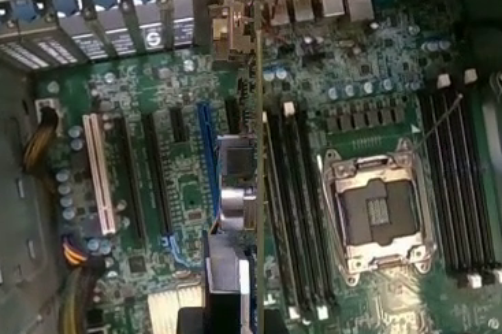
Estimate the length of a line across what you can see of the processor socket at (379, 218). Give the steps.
True size ≈ 8.2 cm
Endpoints: (370, 157), (387, 266)
Apparent size = √((387 − 370)² + (266 − 157)²) = 110 px
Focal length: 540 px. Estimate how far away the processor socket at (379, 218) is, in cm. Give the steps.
Depth = focal length × true size ÷ apparent size = 540 × 8.2 ÷ 110 = 40.3 cm
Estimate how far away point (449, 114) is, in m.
0.399
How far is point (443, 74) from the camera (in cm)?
38.2
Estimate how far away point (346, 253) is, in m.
0.397
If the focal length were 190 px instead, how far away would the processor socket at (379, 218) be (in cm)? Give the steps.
Depth = focal length × true size ÷ apparent size = 190 × 8.2 ÷ 110 = 14.2 cm
